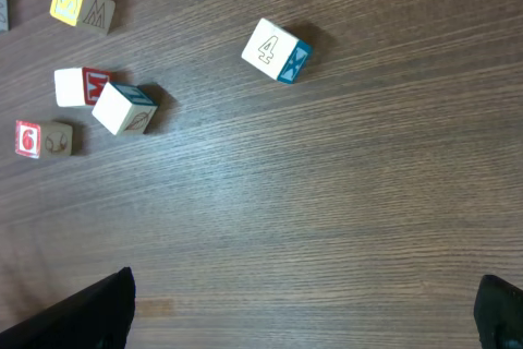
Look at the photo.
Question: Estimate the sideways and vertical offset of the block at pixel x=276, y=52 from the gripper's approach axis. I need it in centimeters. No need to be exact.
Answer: left: 2 / up: 4

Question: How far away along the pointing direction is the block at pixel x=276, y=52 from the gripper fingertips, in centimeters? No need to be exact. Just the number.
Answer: 17

